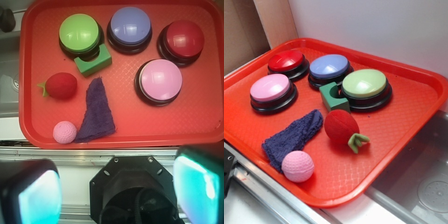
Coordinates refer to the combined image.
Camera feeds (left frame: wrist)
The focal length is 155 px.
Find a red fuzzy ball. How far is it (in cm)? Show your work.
Position in the image: (62, 85)
Edges: (45, 85), (77, 85)
Apparent size = 77 - 45 = 32 px
Physical size: about 5.7 cm
Distance = focal length * physical size / apparent size = 155 * 5.7 / 32 = 27.6 cm
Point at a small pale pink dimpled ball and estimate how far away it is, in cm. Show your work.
Position in the image: (65, 132)
Edges: (52, 132), (76, 132)
Apparent size = 76 - 52 = 24 px
Physical size: about 3.9 cm
Distance = focal length * physical size / apparent size = 155 * 3.9 / 24 = 25.2 cm
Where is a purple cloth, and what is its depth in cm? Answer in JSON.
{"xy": [98, 112], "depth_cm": 27.9}
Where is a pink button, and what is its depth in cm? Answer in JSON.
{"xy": [160, 80], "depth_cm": 25.7}
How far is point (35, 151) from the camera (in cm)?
28.0
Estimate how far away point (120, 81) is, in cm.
29.2
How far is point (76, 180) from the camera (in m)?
0.281
